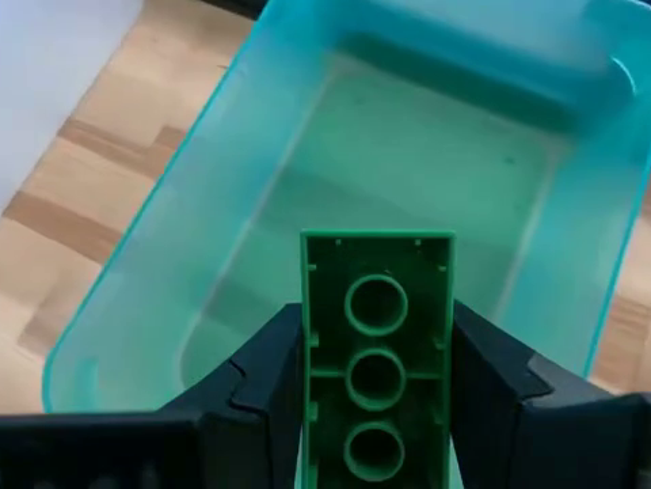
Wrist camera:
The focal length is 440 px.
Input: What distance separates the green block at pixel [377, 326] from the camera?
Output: Depth: 9.0 cm.
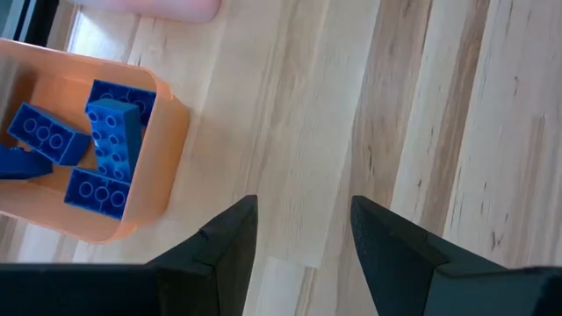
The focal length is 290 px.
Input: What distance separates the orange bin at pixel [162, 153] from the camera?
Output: Depth: 22.4 cm.
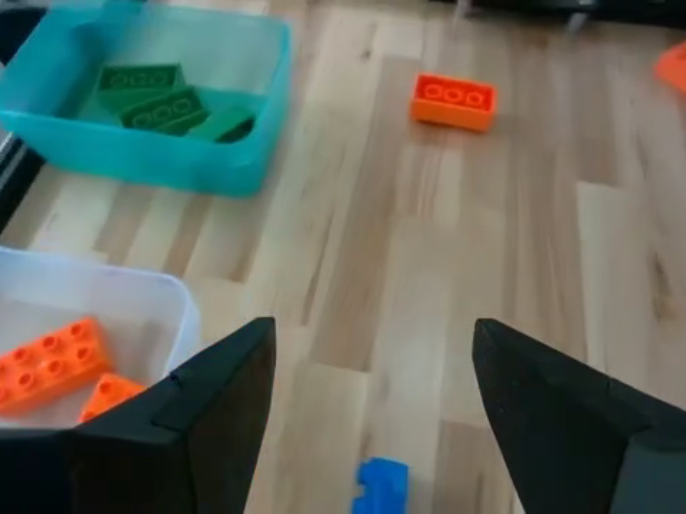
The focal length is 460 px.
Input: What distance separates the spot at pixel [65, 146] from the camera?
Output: Depth: 32.1 cm.
